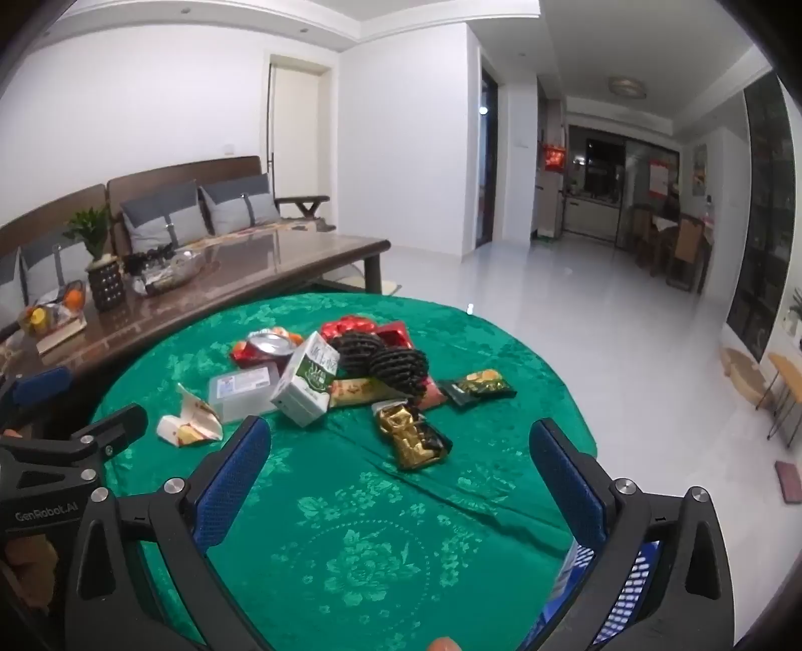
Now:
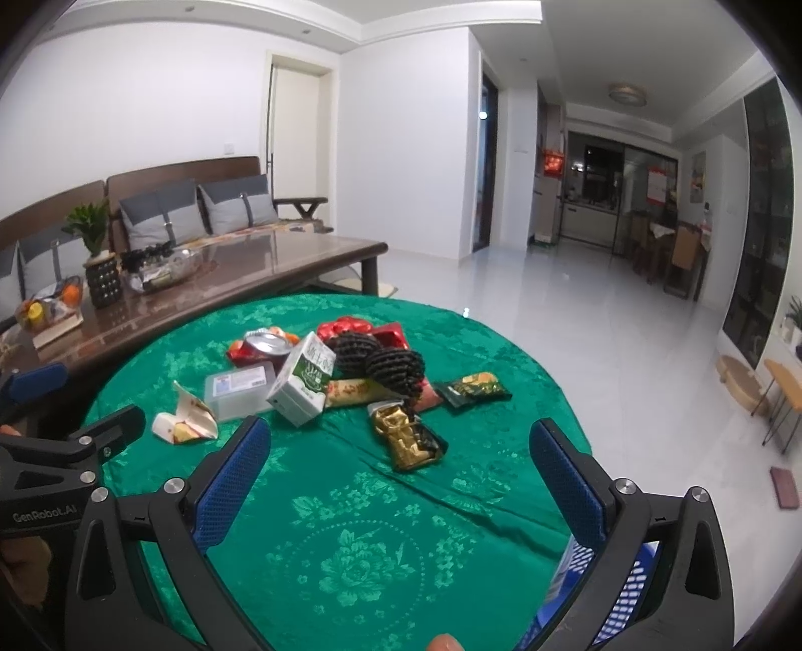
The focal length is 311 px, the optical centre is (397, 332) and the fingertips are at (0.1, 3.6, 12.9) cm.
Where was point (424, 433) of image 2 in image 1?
[429, 432]
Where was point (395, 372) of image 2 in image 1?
[398, 371]
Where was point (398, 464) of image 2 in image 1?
[403, 464]
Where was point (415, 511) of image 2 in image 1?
[420, 510]
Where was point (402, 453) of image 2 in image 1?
[406, 452]
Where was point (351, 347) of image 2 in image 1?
[355, 347]
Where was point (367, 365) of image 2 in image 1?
[370, 364]
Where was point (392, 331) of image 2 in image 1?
[395, 330]
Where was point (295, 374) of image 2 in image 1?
[299, 374]
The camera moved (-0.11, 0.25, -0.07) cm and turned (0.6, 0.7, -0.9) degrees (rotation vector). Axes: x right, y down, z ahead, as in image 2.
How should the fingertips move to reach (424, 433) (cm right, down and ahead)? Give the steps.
Match in image 1: (429, 432)
Lens distortion: small
With the camera's turn undone = (429, 432) rotated by (-0.6, -0.7, 0.9) degrees = (424, 436)
Disparity in y = 436 - 433 = 3 px, too small to triangulate
Depth ≈ 27.0 cm
Right of the camera ≈ 2.5 cm
Down from the camera ≈ 9.2 cm
From the fingertips = (right, down, depth) - fingertips = (2.5, 9.2, 27.0) - (0.1, 3.6, 12.9) = (2.4, 5.6, 14.1) cm
Between the fingers? no
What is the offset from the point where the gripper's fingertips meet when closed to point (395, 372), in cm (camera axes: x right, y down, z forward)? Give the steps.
Match in image 1: (398, 371)
Lens distortion: small
With the camera's turn undone = (398, 371) rotated by (-0.6, -0.7, 0.9) degrees = (394, 374)
Disparity in y = 374 - 372 = 2 px, too small to triangulate
Depth ≈ 30.9 cm
Right of the camera = (x - centre x) · depth / focal length = (395 - 397) · 30.9 / 311 = -0.2 cm
Down from the camera = (y - centre y) · depth / focal length = (372 - 332) · 30.9 / 311 = 4.0 cm
From the fingertips = (right, down, depth) - fingertips = (-0.2, 4.0, 30.9) - (0.1, 3.6, 12.9) = (-0.3, 0.4, 18.0) cm
Between the fingers? no
